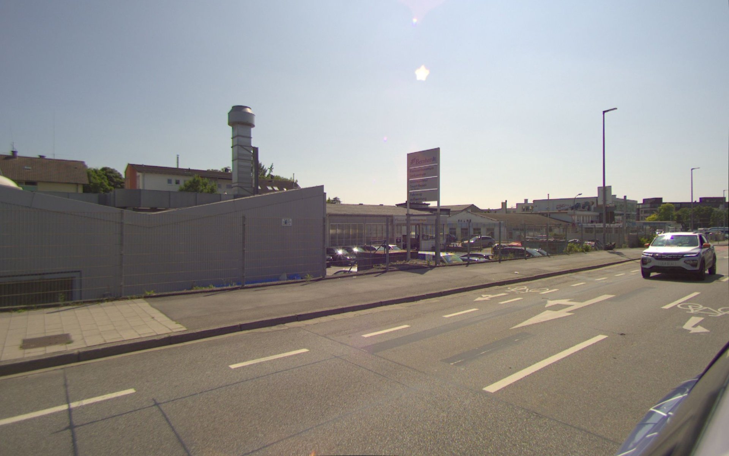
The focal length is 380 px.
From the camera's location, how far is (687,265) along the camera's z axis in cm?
1157

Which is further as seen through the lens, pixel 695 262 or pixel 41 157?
pixel 41 157

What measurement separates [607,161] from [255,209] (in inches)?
934

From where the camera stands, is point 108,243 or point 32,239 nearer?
point 32,239

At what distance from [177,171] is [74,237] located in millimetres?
61053

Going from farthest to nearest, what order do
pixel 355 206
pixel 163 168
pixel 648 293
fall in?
1. pixel 163 168
2. pixel 355 206
3. pixel 648 293

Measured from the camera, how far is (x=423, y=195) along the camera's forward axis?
15.3 m

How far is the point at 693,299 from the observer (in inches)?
324

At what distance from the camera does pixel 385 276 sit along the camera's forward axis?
11114 millimetres

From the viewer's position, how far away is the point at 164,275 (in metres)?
12.4

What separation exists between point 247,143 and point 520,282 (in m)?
16.0

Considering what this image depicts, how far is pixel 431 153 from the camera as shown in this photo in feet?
49.3

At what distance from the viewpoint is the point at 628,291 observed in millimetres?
9479

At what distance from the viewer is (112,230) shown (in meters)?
11.5

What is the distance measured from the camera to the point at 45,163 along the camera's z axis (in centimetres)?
5656

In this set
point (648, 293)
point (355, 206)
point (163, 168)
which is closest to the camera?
point (648, 293)

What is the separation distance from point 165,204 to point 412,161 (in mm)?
12093

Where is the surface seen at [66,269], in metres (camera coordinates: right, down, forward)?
(-8.38, 1.27, 10.78)

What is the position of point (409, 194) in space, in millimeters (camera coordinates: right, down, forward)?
(2114, -1189, 15980)

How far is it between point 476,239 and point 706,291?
7.31 m

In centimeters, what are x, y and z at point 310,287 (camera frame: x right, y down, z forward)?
(-121, 148, 918)

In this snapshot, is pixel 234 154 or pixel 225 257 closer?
pixel 225 257

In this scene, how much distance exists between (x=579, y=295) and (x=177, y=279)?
39.2ft
